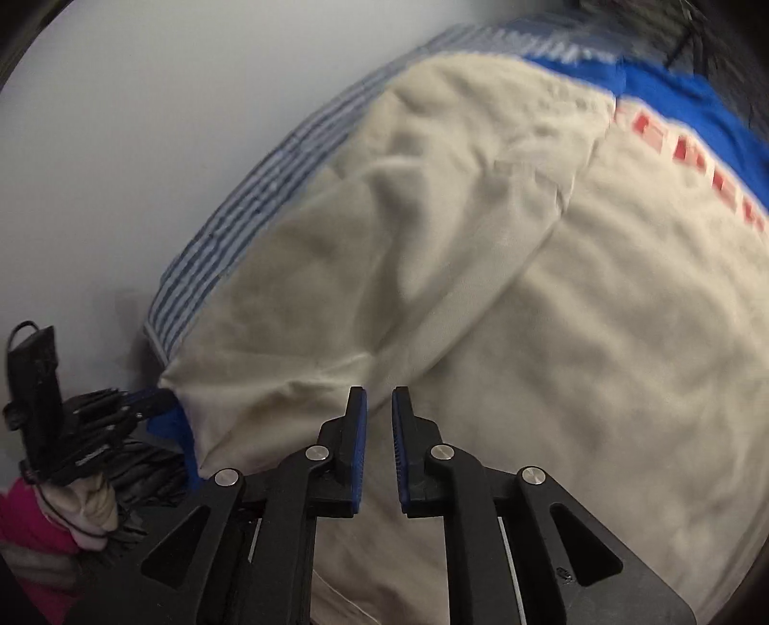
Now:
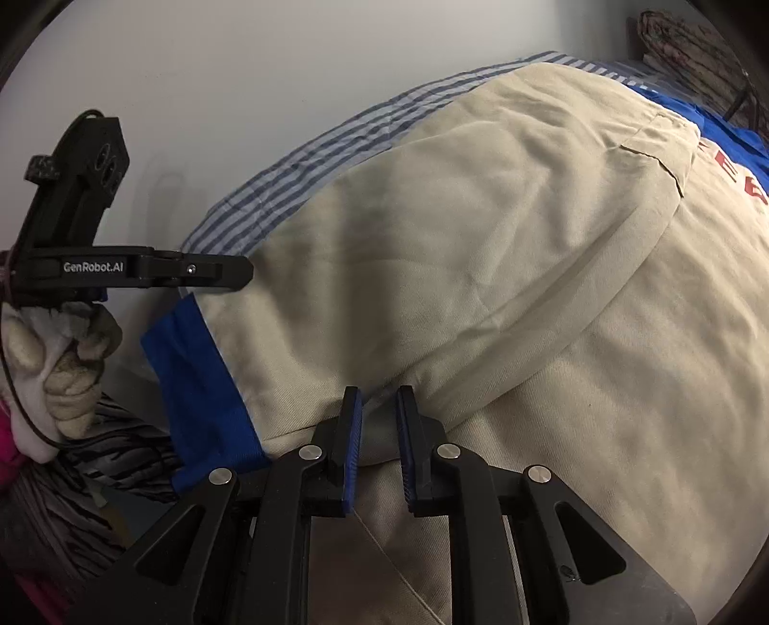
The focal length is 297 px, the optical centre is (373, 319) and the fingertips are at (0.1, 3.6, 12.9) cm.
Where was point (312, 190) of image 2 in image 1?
[224, 260]
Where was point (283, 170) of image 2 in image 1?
[204, 240]
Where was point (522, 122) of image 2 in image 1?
[383, 164]
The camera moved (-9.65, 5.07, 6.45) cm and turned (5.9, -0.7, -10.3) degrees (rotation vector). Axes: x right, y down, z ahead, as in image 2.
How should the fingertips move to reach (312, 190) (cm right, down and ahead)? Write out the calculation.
Match in image 1: (224, 260)
Lens distortion: large, but it has little effect on this depth
Corrected for the turn = (224, 260) rotated by (-5.9, 0.7, 10.3) degrees = (241, 267)
Disparity in y = 267 − 190 = 77 px
Pixels from centre = 267 − 319 = -52 px
Depth = (focal length × move down − pixels from centre × move ahead) ÷ disparity = (297 × 5.07 − (-52) × 6.45) ÷ 77 = (1505.79 − (-335.4)) ÷ 77 = 1841.19 ÷ 77 = 23.9 cm
Right of the camera ≈ -5.4 cm
Down from the camera ≈ -11.4 cm
From the fingertips = (right, down, depth) − fingertips = (-5.4, -11.4, 23.9) − (0.1, 3.6, 12.9) = (-5.5, -15.0, 11.0) cm
Between the fingers? no
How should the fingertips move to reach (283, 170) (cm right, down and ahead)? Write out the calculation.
Match in image 1: (204, 240)
Lens distortion: large, but it has little effect on this depth
Corrected for the turn = (204, 240) rotated by (-5.9, 0.7, 10.3) degrees = (227, 245)
Disparity in y = 245 − 170 = 75 px
Pixels from centre = 245 − 319 = -74 px
Depth = (focal length × move down − pixels from centre × move ahead) ÷ disparity = (297 × 5.07 − (-74) × 6.45) ÷ 75 = (1505.79 − (-477.3)) ÷ 75 = 1983.09 ÷ 75 = 26.4 cm
Right of the camera ≈ -9.1 cm
Down from the camera ≈ -15.1 cm
From the fingertips = (right, down, depth) − fingertips = (-9.1, -15.1, 26.4) − (0.1, 3.6, 12.9) = (-9.2, -18.7, 13.5) cm
Between the fingers? no
